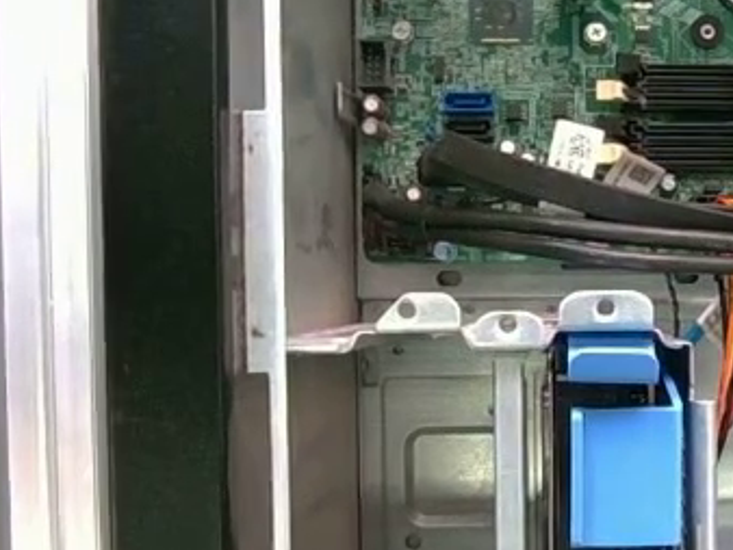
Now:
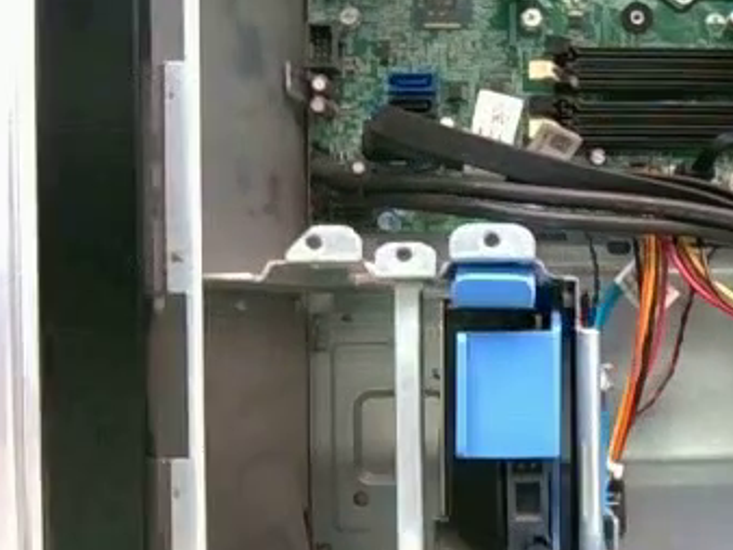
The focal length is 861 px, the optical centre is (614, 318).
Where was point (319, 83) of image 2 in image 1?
[372, 104]
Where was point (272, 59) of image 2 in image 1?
[324, 80]
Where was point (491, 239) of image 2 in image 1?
[604, 306]
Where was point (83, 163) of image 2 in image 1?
[156, 230]
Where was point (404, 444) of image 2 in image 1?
[505, 532]
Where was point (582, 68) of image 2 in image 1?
[650, 87]
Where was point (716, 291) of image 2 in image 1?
out of view
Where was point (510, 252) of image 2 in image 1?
[627, 320]
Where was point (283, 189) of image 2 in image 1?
[334, 219]
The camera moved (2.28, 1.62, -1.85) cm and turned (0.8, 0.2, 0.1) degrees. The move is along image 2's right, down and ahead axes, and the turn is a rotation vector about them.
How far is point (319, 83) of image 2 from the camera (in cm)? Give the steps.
In image 1: (372, 104)
Lens distortion: small
Without the rotation = (372, 104) rotated by (-0.8, -0.2, -0.1) degrees = (369, 117)
Parallax in x = 369 - 319 = 50 px
Pixels from centre = 369 - 614 = -245 px
Depth = (focal length * move right - pixels from centre * move ahead) / parallax = (861 * 2.28 - (-245) * (-1.85)) / 50 = (1963.08 - 453.25) / 50 = 1509.83 / 50 = 30.2 cm
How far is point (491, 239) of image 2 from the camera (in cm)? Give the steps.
In image 1: (604, 306)
Lens distortion: small
Without the rotation = (604, 306) rotated by (-0.8, -0.2, -0.1) degrees = (601, 318)
Parallax in x = 601 - 491 = 110 px
Pixels from centre = 601 - 614 = -13 px
Depth = (focal length * move right - pixels from centre * move ahead) / parallax = (861 * 2.28 - (-13) * (-1.85)) / 110 = (1963.08 - 24.05) / 110 = 1939.03 / 110 = 17.6 cm
